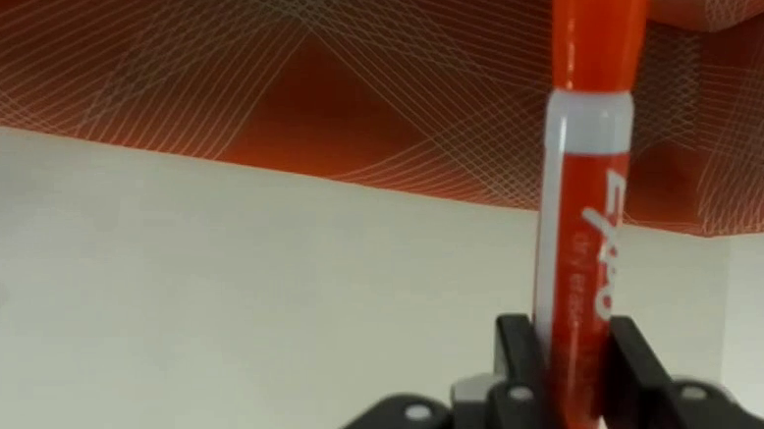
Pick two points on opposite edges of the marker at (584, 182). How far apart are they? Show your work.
Physical span ≈ 1.6 cm
Opposite edges: (543, 180), (626, 185)
Span in pixels = √((626 − 543)² + (185 − 180)²) = 83 px
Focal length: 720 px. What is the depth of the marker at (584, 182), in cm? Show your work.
Distance from the camera = focal length × physical span ÷ span in pixels = 720 × 1.6 ÷ 83 = 13.9 cm
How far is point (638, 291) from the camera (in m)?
1.411
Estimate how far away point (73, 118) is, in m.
0.949
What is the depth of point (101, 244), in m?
1.083
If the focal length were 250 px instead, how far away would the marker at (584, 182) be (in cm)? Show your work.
Distance from the camera = focal length × physical span ÷ span in pixels = 250 × 1.6 ÷ 83 = 4.8 cm
